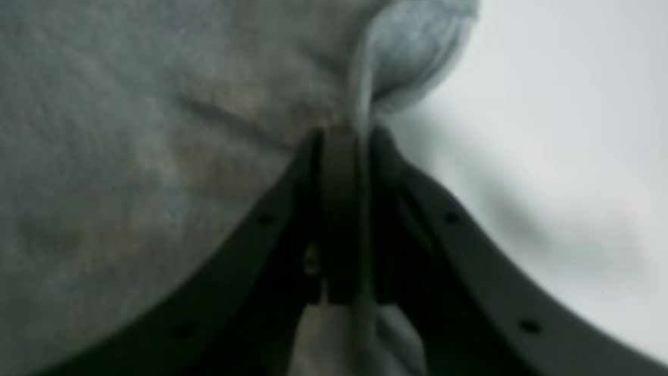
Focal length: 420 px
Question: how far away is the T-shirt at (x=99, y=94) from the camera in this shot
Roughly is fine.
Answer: 13 centimetres.

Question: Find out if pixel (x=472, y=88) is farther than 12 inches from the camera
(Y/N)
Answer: N.

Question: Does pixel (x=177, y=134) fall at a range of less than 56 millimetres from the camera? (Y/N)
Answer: N.

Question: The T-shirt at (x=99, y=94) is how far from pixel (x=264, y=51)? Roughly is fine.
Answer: 5 centimetres.

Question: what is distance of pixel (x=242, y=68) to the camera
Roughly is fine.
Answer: 13 centimetres.

